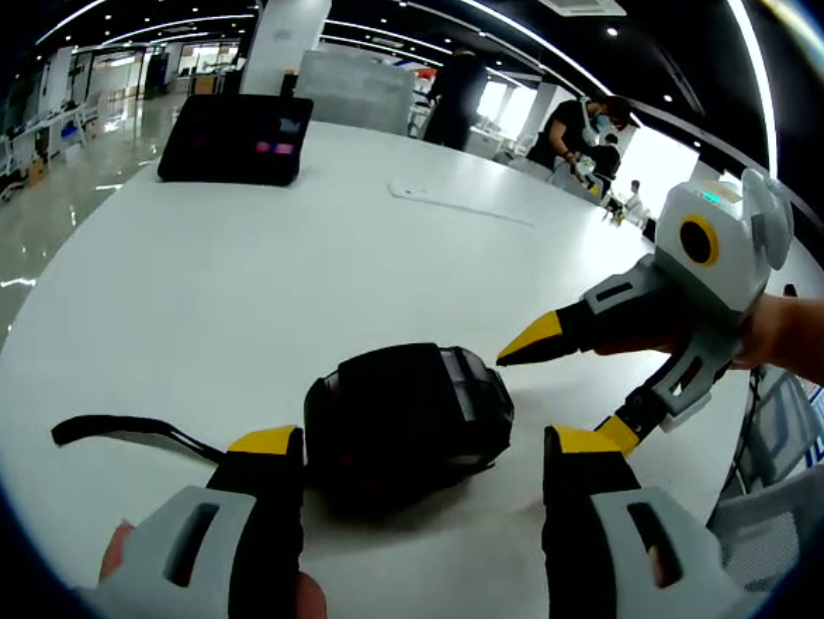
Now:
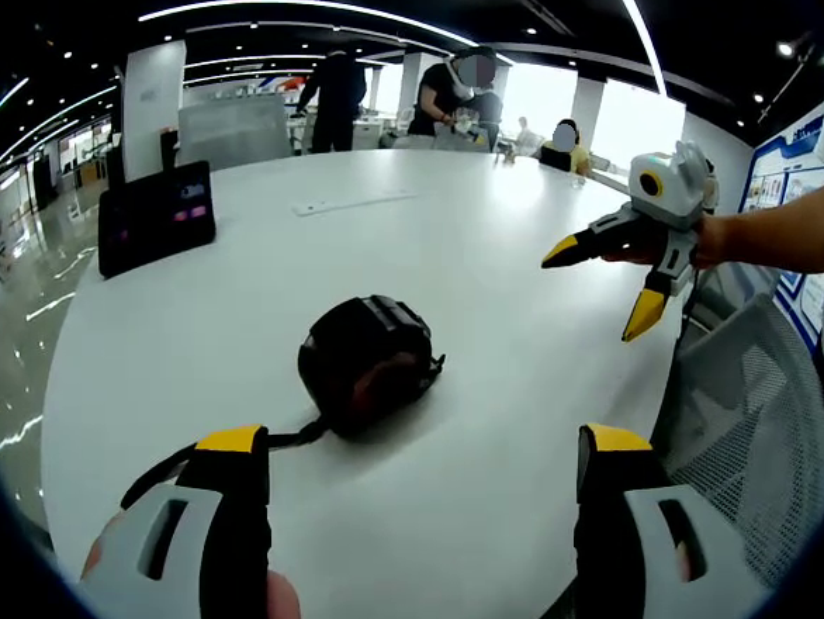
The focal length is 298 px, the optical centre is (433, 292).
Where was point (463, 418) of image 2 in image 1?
[494, 525]
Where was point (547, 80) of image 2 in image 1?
[668, 153]
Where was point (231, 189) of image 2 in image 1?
[330, 141]
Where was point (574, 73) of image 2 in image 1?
[695, 155]
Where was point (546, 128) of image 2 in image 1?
[655, 202]
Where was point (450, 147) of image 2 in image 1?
[563, 186]
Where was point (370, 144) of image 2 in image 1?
[485, 155]
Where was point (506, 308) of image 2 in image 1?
[587, 394]
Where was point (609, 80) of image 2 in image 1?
[726, 173]
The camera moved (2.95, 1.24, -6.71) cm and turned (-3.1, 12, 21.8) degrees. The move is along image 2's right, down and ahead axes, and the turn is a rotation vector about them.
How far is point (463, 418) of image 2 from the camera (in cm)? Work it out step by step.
Same point in image 1: (494, 525)
Lens distortion: too large to triangulate
Estimated depth ≈ 21.2 cm
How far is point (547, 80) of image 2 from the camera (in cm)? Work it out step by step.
Same point in image 1: (668, 153)
Lens distortion: too large to triangulate
Estimated depth ≈ 428.4 cm
